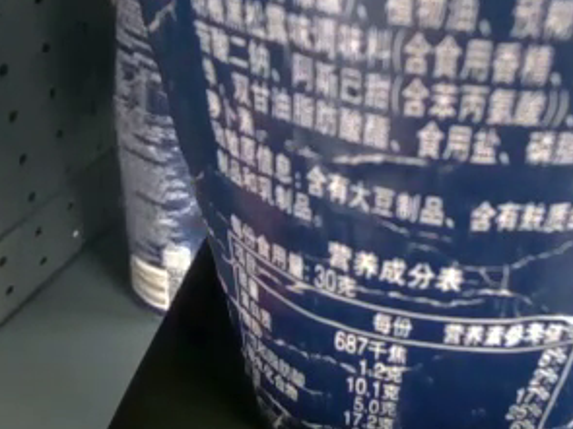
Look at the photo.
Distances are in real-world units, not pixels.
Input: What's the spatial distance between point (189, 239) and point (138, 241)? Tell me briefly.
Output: I'd say 3.3 cm.
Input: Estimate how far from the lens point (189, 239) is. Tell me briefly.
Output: 29.7 cm from the camera.
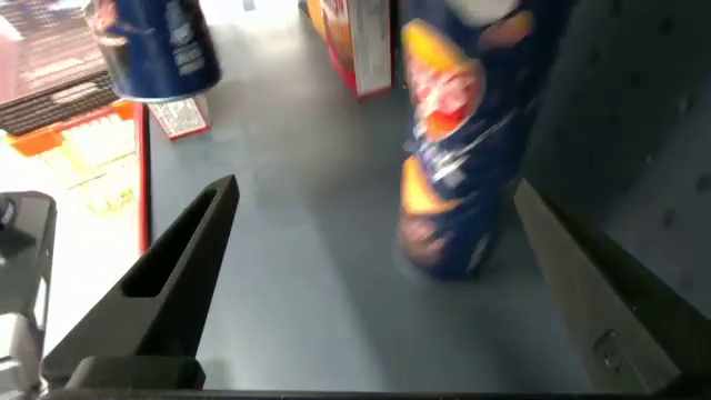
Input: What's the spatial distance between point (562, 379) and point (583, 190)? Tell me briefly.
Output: I'd say 12.4 cm.
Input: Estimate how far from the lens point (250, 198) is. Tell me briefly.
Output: 35.5 cm from the camera.
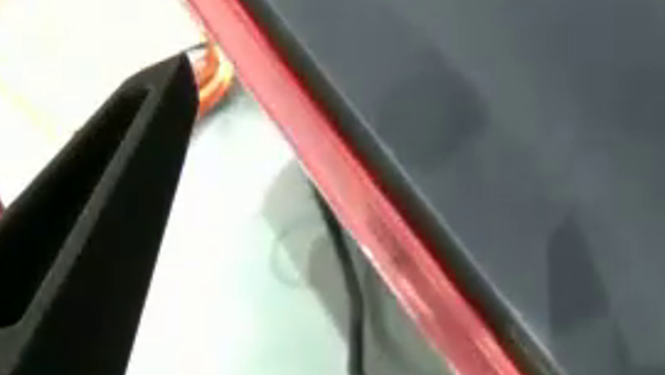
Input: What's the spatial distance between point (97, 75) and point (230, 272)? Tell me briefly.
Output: I'd say 53.4 cm.
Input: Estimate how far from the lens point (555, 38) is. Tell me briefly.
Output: 32.3 cm from the camera.
